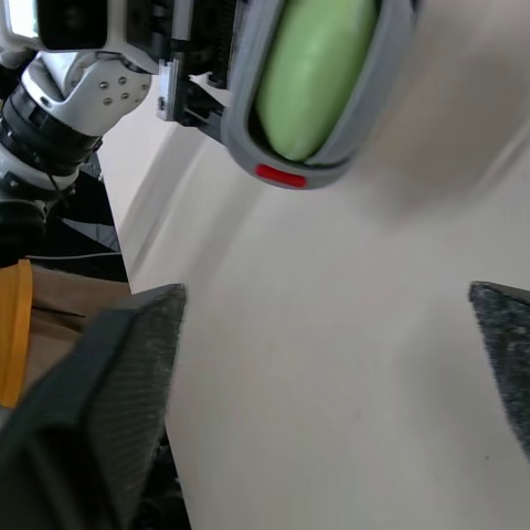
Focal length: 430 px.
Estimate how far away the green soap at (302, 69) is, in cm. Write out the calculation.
Actual size ≈ 2.5 cm
Opposite edges: (268, 58), (353, 87)
Size in pixels = √((353 - 268)² + (87 - 58)²) = 90 px
Depth = focal length × actual size / size in pixels = 430 × 2.5 / 90 = 11.9 cm
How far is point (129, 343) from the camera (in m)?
0.07
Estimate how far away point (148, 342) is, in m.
0.08
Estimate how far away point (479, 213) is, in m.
0.14
